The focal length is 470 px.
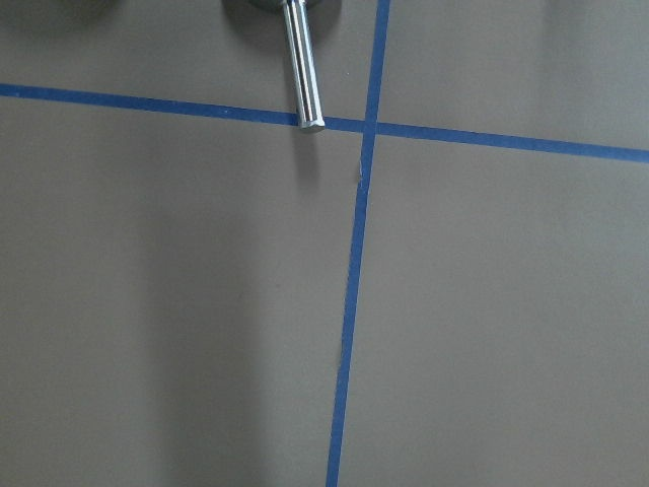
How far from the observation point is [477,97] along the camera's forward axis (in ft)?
1.27

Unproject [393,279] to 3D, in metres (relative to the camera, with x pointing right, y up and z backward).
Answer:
(0.057, -0.031, -0.393)

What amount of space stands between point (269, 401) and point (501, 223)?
246 mm

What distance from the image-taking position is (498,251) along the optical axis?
0.39 m

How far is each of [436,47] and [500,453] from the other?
0.35 meters

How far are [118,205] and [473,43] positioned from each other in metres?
0.32

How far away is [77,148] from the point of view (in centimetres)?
38.1

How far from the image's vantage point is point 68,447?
1.296 ft

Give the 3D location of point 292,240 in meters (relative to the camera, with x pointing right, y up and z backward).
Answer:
(-0.028, 0.001, -0.390)

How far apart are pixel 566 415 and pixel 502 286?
0.13 metres

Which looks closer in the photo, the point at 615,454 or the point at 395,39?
the point at 395,39

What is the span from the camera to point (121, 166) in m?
0.38

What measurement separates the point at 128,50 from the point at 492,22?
0.971ft

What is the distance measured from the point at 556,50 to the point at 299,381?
1.143ft

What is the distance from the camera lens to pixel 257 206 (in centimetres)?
38.7

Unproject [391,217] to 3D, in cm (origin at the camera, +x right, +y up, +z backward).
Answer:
(5.5, 2.0, -39.0)

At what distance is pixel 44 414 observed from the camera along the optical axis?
0.39 metres

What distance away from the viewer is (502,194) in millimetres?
391

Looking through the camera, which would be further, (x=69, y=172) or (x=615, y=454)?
(x=615, y=454)

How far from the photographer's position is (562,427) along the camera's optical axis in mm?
405
